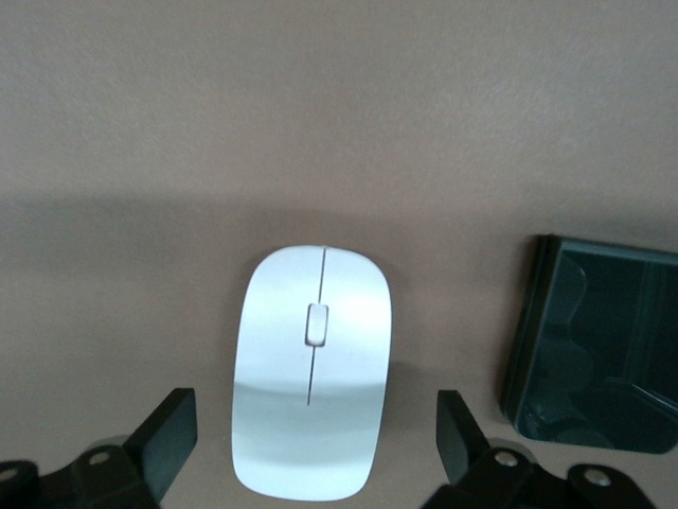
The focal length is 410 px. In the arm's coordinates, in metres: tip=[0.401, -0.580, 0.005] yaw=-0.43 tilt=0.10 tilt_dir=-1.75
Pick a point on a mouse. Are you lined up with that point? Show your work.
Mouse: pixel (313, 383)
Spot straight below the gripper: (316, 414)
Error right in the image ≈ 0.000 m
Error up in the image ≈ 0.017 m
Image right, in the arm's axes = (cos(yaw), sin(yaw)) = (cos(-0.43), sin(-0.43)) = (0.909, -0.417)
Image up, in the arm's axes = (-sin(yaw), cos(yaw)) = (0.417, 0.909)
Move = error right × image right + error up × image up = 0.000 × (0.909, -0.417) + 0.017 × (0.417, 0.909) = (0.007, 0.015) m
New position = tip + move = (0.401, -0.580) + (0.007, 0.015) = (0.408, -0.565) m
Distance to move = √(0.007² + 0.015²) = 0.017 m
Lined up (within 0.02 m)? 0.017 < 0.02, so yes
